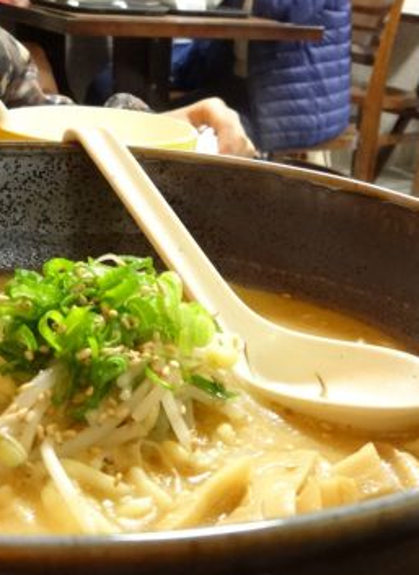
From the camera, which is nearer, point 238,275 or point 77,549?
point 77,549

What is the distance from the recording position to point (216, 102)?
166 centimetres

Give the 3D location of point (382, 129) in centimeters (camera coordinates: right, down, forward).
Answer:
(126, -114, 649)

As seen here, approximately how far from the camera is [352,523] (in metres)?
0.29

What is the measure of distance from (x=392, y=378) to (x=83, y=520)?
312 mm

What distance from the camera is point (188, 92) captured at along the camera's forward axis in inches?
167

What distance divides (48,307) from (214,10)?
10.6 ft

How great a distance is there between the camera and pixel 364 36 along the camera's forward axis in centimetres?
508

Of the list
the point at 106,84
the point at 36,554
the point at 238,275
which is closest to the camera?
the point at 36,554

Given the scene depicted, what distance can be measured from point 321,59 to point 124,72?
3.27 ft

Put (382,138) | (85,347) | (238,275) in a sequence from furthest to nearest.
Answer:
(382,138) > (238,275) > (85,347)

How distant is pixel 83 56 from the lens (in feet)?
14.8

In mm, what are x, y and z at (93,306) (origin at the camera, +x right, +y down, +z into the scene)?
(-91, 15, 708)

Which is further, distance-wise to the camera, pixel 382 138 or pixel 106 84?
pixel 382 138

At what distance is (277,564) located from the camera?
29cm

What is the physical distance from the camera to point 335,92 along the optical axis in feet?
13.4

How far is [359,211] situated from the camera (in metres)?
0.86

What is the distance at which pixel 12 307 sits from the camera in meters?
0.71

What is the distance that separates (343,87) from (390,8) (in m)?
0.82

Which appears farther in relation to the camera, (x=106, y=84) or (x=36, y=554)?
(x=106, y=84)

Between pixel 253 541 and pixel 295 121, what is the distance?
3.76 meters

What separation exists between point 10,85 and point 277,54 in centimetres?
226

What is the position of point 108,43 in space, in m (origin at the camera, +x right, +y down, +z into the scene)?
(-0.50, -1.20, 4.47)
